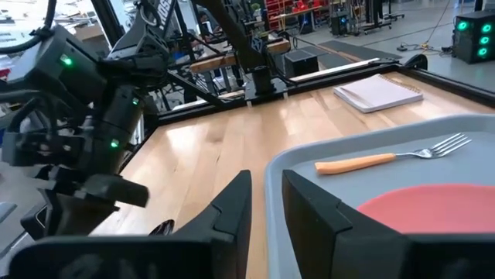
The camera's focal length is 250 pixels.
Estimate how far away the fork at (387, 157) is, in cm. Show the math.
Real size ≈ 21.4 cm
Endpoints: (318, 172), (470, 141)
Size in the image = √((470 − 318)² + (172 − 141)²) = 155 px
Depth = focal length × real size / size in the image = 250 × 21.4 / 155 = 34.5 cm
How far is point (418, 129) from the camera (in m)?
0.386
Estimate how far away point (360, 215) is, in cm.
6.8
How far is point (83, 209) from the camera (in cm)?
26.1
